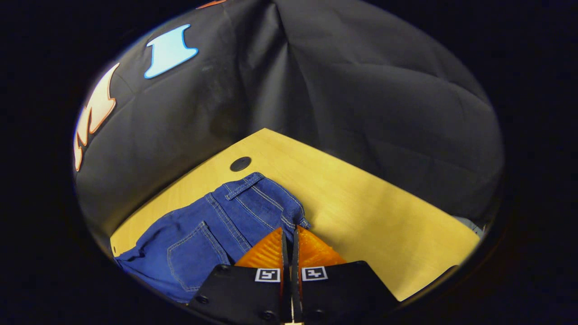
Question: Tell me the distance between the camera and the wooden table at (361, 203).
[a] 197 mm [b] 396 mm
Answer: [a]

Question: The spot at pixel (372, 188) and the spot at pixel (247, 157): which one is nearer to the camera?
[a] the spot at pixel (372, 188) [b] the spot at pixel (247, 157)
Answer: [a]

Question: So how far away from us is the spot at pixel (332, 79) in this picture?
[a] 1550 mm [b] 200 mm [c] 783 mm [d] 395 mm
Answer: [d]

Question: Estimate the true distance between the wooden table at (361, 203) and the spot at pixel (354, 256).
[a] 43 mm [b] 94 mm [c] 138 mm [d] 64 mm
Answer: [b]

Question: Give the depth of the spot at pixel (345, 115) relative to the camera.
[a] 230 mm [b] 972 mm [c] 473 mm [d] 112 mm
Answer: [c]

Question: Which has the larger depth value, the spot at pixel (331, 198) or the spot at pixel (354, 256)?
[a] the spot at pixel (331, 198) [b] the spot at pixel (354, 256)
Answer: [a]

